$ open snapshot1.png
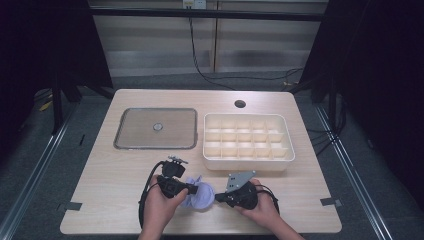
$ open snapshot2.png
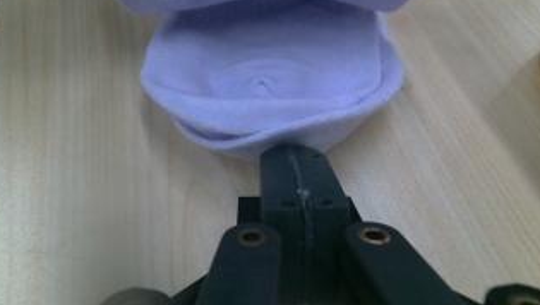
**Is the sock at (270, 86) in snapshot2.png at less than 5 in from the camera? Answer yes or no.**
Yes.

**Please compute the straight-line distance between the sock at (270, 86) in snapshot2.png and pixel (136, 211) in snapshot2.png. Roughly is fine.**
2 in or so.

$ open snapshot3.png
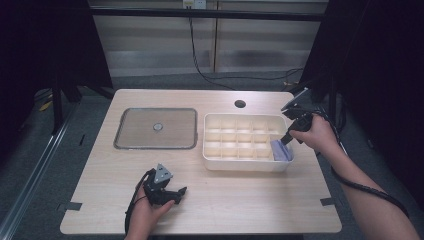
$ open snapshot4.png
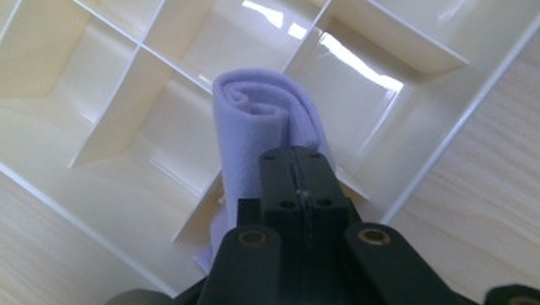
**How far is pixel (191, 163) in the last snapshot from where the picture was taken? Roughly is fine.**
It's about 8 in away.

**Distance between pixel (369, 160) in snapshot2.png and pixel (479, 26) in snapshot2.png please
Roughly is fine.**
About 3 in, straight-line.

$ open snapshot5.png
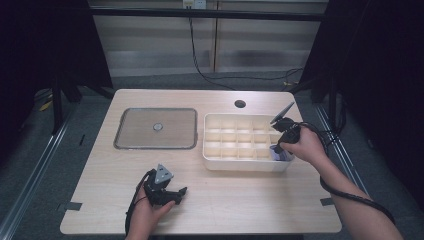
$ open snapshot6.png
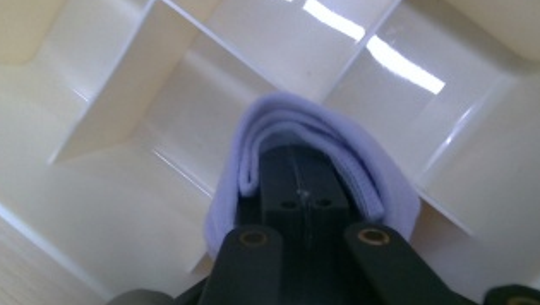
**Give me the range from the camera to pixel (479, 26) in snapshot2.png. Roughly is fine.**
About 6 in from the camera.

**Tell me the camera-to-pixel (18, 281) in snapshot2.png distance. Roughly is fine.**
I'd estimate 4 in.

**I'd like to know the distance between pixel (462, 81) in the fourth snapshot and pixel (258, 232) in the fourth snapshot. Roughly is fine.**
Approximately 4 in.

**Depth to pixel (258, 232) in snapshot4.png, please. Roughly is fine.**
It's roughly 3 in from the lens.

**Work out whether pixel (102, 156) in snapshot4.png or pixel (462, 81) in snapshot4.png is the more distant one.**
Pixel (102, 156) in snapshot4.png, by depth.

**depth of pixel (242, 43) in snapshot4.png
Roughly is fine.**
Pixel (242, 43) in snapshot4.png sits about 8 in away.

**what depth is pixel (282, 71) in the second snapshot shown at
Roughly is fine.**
4 in from the camera.

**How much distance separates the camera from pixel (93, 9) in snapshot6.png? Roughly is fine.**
Depth: 6 in.

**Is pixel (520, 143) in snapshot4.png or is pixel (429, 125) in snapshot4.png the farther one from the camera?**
Pixel (520, 143) in snapshot4.png, I'd say.

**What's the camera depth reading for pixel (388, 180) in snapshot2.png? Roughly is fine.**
It's 5 in away.

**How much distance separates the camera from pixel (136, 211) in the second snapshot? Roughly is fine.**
The depth is 5 in.

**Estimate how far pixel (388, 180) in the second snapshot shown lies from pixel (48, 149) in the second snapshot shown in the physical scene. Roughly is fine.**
The distance is about 4 in.

